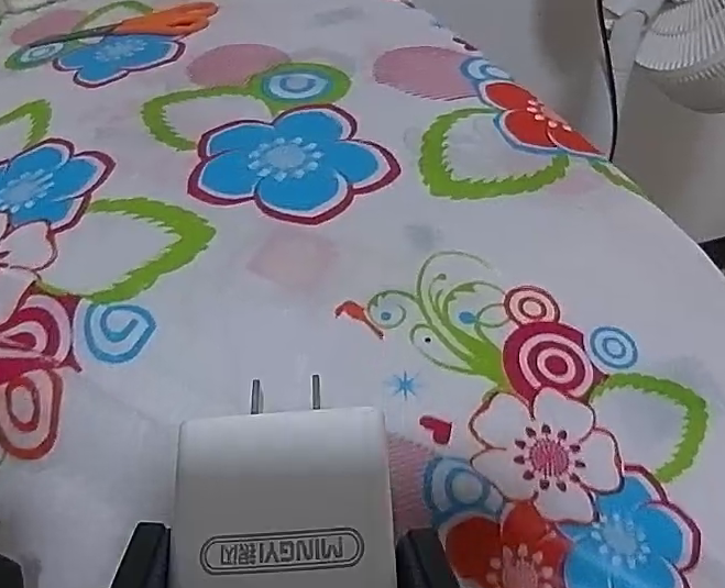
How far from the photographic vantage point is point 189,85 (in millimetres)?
319

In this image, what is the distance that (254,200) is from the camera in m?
0.246

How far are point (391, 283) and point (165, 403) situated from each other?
79 millimetres

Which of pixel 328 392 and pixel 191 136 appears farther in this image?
pixel 191 136

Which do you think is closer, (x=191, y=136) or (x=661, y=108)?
(x=191, y=136)

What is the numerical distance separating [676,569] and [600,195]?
149mm

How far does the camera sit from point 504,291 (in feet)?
0.687

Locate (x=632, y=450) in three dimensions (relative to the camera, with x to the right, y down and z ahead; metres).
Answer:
(0.073, 0.040, 0.168)

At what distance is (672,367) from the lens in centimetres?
18.7

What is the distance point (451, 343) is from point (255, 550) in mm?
103

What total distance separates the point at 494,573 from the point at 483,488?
2.2cm

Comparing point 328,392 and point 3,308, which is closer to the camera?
point 328,392

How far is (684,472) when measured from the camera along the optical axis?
0.162 m

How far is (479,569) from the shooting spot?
0.144 metres

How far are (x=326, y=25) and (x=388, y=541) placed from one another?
0.328 meters

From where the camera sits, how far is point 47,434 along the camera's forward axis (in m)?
0.172

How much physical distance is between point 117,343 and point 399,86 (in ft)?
0.606

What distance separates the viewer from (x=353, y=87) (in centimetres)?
31.0

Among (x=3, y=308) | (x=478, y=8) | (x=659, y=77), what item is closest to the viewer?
(x=3, y=308)

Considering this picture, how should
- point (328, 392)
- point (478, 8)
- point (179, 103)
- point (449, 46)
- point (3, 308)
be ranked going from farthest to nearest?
1. point (478, 8)
2. point (449, 46)
3. point (179, 103)
4. point (3, 308)
5. point (328, 392)

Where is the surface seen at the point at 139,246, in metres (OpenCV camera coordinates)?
(-0.078, -0.018, 0.230)

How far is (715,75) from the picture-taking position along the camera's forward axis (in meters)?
0.534

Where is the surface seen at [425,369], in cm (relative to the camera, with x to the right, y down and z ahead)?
(1.8, 2.1, 18.8)
